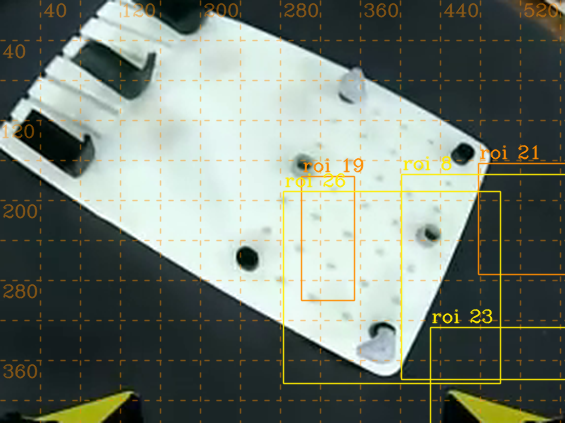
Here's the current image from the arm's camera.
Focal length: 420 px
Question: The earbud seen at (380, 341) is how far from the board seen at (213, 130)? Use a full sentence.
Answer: The distance separating the board seen at (213, 130) and the earbud seen at (380, 341) is roughly 15.0 centimeters.

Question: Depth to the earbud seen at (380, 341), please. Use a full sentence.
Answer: The picture puts the earbud seen at (380, 341) at a depth of 17.9 centimeters.

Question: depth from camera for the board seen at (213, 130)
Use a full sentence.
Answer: The board seen at (213, 130) lies at roughly 24.2 centimeters from the camera.

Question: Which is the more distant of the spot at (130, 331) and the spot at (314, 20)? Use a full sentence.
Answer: Of the spot at (130, 331) and the spot at (314, 20), the camera is farther from the spot at (314, 20).

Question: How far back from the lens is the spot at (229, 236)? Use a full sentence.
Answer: From the lens, the spot at (229, 236) is about 22.3 centimeters away.

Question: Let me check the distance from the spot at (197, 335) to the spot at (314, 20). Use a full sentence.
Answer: In the real scene, the spot at (197, 335) and the spot at (314, 20) are separated by 22.5 centimeters, point to point.

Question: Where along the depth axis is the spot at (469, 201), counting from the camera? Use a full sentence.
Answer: Relative to the camera, the spot at (469, 201) sits at a depth of 23.4 centimeters.

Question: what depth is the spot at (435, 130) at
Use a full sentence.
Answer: The camera depth at the spot at (435, 130) is 24.8 centimeters.

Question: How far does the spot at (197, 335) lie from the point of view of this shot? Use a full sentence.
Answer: Seen from the camera, the spot at (197, 335) lies at a depth of 21.3 centimeters.

